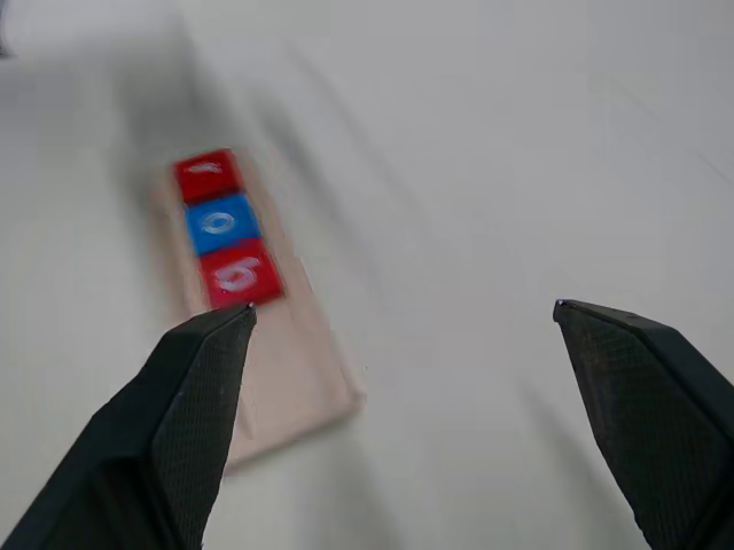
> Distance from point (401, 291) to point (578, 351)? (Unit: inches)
About 4.8in
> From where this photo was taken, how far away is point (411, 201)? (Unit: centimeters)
About 24.7cm
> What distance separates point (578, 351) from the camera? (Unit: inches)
About 3.7in
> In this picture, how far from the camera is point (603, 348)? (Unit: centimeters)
About 8.5cm
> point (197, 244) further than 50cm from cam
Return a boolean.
False
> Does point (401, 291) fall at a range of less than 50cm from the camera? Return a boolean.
True
